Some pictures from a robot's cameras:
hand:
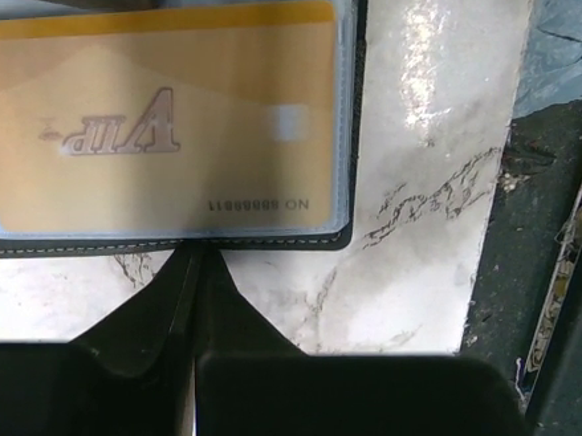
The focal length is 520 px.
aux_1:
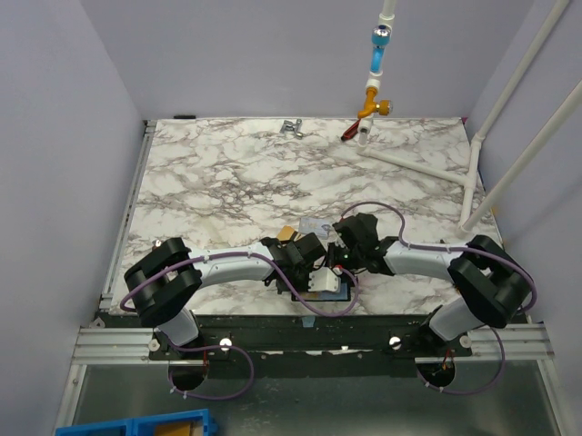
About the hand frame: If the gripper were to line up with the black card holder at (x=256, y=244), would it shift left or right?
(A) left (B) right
B
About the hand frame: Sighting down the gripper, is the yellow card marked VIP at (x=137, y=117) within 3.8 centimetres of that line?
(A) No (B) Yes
A
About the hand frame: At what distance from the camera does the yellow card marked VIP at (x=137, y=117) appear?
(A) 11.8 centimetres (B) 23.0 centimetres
A
